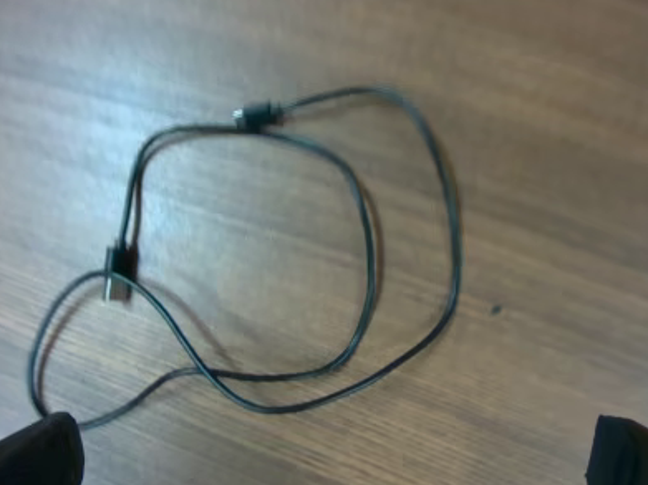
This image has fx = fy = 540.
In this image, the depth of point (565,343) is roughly 26.2 centimetres.
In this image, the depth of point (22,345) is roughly 29.8 centimetres.
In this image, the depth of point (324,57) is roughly 29.4 centimetres.
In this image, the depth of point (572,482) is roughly 25.4 centimetres.
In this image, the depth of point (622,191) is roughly 26.6 centimetres.
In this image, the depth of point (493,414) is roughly 26.2 centimetres.
